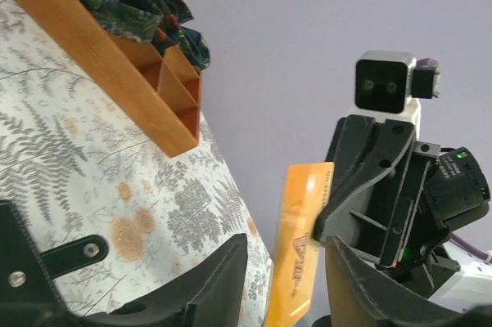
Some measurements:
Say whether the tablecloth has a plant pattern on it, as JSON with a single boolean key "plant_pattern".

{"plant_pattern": true}

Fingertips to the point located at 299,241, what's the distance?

1.8 centimeters

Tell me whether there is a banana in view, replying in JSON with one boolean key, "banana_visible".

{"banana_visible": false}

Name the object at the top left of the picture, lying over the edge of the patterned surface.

A wooden box with compartments

